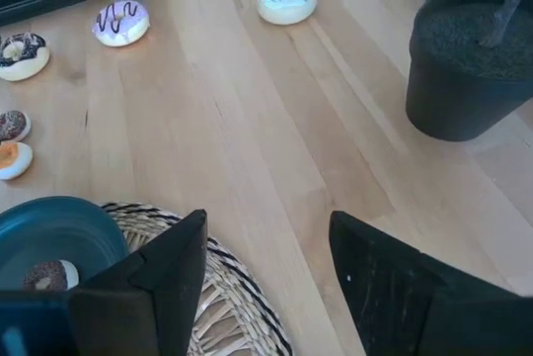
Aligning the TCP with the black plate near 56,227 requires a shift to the left.
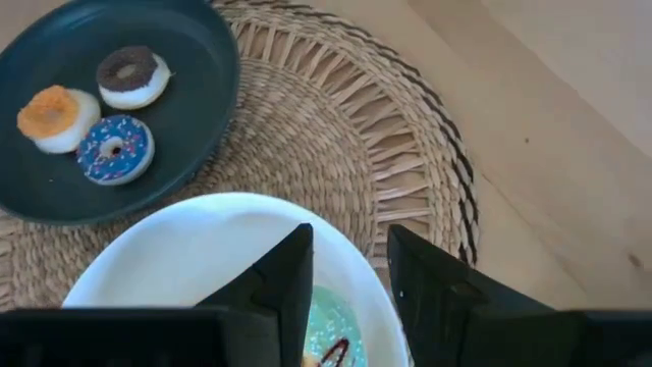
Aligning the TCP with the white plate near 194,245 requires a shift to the left.
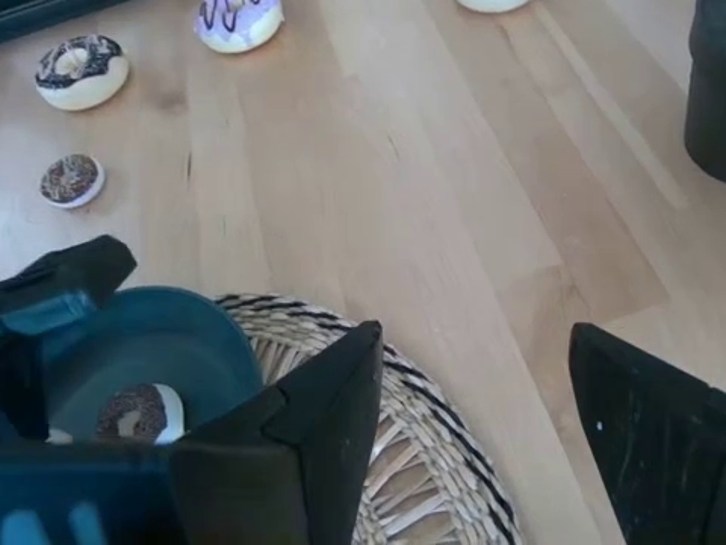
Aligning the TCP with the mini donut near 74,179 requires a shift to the left.
